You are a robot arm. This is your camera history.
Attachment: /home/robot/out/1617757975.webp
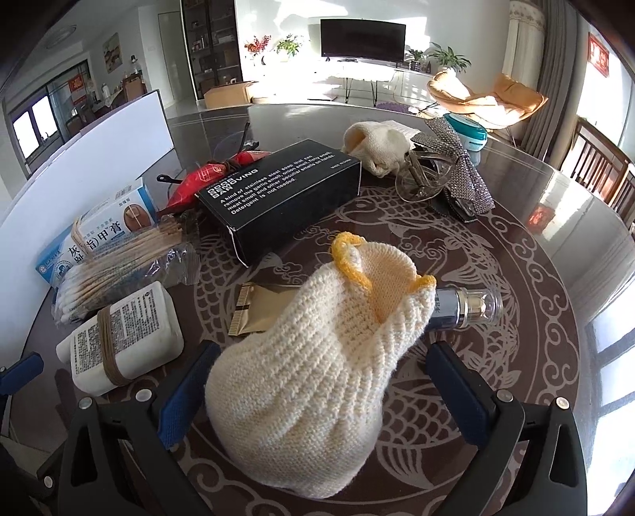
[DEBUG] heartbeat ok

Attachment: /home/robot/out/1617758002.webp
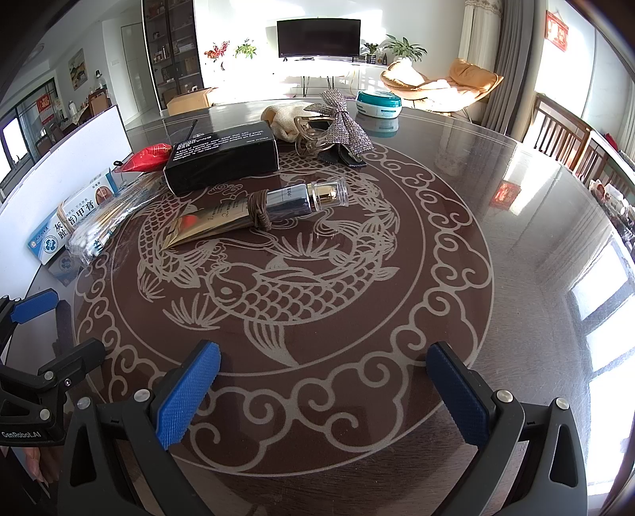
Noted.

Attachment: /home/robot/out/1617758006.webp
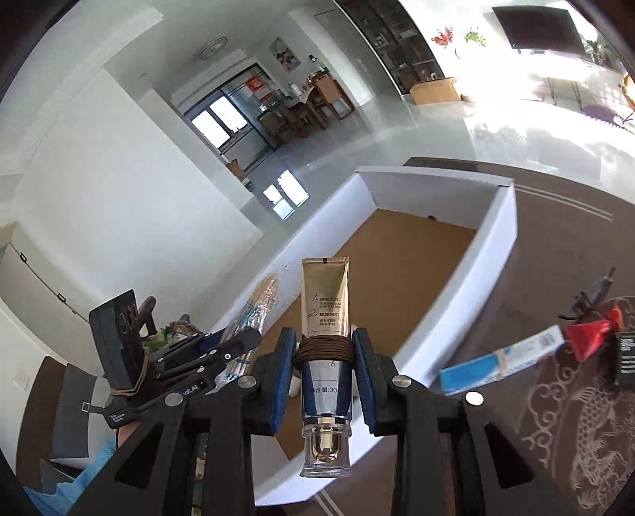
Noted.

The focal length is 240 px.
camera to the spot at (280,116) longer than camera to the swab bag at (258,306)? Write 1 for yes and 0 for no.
1

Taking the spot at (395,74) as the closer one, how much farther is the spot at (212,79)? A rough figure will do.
Roughly 1.07 m.

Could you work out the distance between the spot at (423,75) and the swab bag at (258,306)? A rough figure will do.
Roughly 3.28 m.

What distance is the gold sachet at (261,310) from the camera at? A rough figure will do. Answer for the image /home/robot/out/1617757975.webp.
Roughly 0.13 m.

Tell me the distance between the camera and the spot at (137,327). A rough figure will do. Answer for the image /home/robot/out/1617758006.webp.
Roughly 0.18 m.

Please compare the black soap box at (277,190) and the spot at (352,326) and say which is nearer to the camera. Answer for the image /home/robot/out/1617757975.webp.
The spot at (352,326).

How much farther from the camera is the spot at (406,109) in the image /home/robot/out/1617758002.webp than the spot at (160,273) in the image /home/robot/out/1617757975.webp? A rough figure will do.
0.21 m.

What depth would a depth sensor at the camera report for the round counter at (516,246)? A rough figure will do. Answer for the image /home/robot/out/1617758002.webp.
Roughly 0.16 m.

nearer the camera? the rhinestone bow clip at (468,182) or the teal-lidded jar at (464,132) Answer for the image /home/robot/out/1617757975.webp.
The rhinestone bow clip.

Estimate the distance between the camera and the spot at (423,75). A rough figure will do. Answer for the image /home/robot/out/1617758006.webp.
Roughly 2.04 m.

